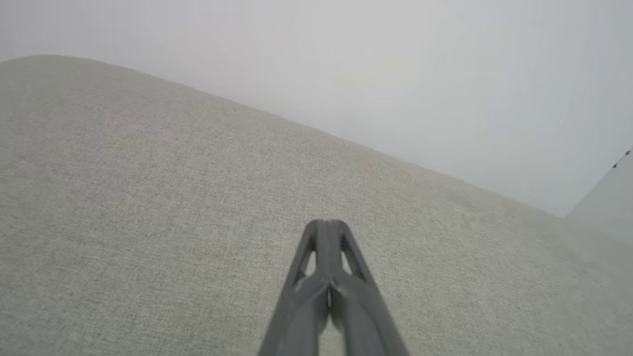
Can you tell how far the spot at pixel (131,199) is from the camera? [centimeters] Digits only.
25.7

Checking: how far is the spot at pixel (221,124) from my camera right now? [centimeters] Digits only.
39.4

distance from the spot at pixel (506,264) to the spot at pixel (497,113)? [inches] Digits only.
15.8

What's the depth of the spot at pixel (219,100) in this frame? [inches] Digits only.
18.4

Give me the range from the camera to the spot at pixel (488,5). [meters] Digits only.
0.544

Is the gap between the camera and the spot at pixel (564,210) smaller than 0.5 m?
no

